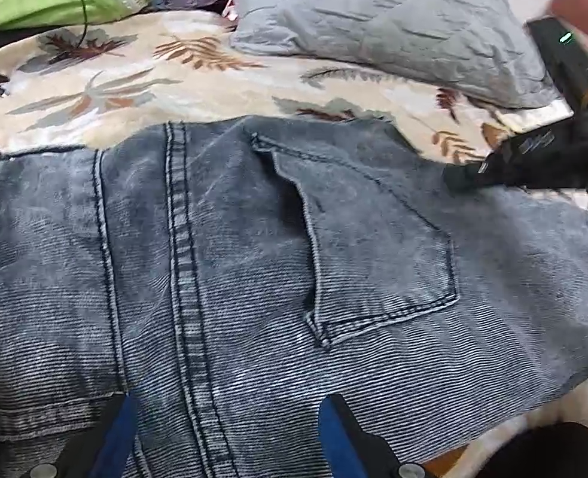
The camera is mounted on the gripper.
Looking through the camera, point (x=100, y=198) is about 6 inches away.
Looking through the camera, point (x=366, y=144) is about 11 inches away.
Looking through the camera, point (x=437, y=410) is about 5 inches away.
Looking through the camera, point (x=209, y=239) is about 6 inches away.
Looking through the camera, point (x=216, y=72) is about 16 inches away.
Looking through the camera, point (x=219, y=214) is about 6 inches away.
